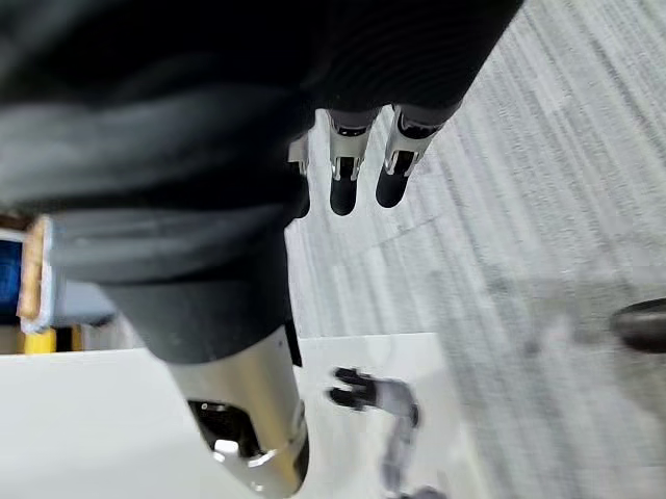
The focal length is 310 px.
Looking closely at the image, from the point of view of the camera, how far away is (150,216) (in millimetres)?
49

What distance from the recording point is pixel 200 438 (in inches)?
7.91

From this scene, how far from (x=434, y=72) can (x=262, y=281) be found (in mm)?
53

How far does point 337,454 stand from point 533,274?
409mm

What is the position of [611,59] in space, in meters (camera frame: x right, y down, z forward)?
(0.425, -0.297, 0.446)

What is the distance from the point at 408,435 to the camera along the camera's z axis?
1.235 feet

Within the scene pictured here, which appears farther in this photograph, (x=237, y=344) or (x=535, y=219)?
(x=535, y=219)

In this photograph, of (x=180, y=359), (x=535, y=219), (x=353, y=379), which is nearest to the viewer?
(x=180, y=359)

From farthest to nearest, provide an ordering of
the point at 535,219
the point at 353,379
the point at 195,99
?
1. the point at 535,219
2. the point at 353,379
3. the point at 195,99

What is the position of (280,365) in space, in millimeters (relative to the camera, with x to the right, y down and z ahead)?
(-10, 25, 74)

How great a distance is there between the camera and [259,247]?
0.058 meters

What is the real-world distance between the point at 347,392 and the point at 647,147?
0.516 meters

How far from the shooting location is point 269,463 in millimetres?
82

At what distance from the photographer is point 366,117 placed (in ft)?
0.309

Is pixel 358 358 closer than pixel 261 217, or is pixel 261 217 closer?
pixel 261 217

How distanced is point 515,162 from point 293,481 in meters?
0.589

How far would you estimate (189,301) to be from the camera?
5.6 cm

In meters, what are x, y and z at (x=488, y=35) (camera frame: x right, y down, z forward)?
(0.030, -0.041, 0.057)

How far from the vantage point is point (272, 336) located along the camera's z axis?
2.70 inches

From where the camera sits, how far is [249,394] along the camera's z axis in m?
0.071

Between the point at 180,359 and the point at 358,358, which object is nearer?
the point at 180,359

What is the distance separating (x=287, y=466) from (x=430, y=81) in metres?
0.101

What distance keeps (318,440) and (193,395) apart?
24.8 centimetres
